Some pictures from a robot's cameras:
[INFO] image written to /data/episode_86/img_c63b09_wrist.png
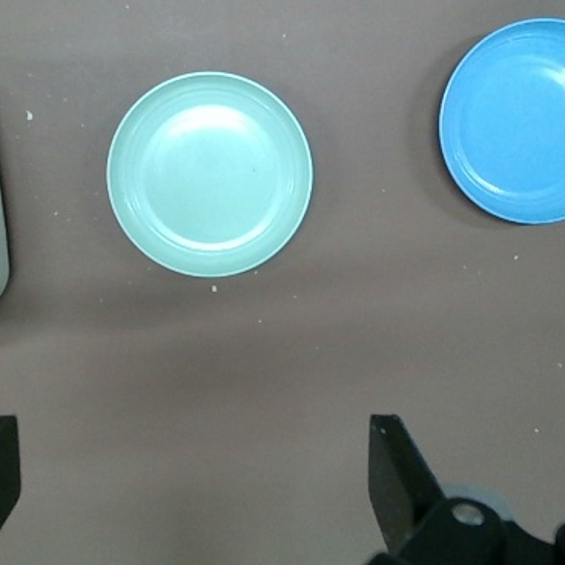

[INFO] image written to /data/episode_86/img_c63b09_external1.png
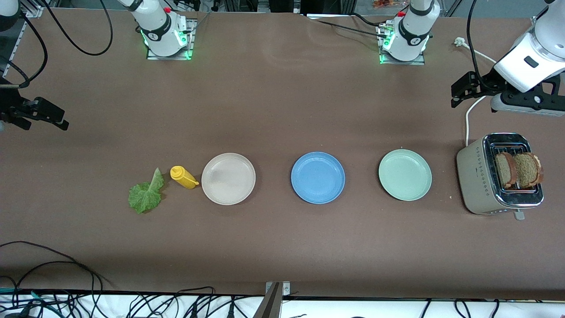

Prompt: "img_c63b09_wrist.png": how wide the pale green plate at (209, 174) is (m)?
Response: 0.199

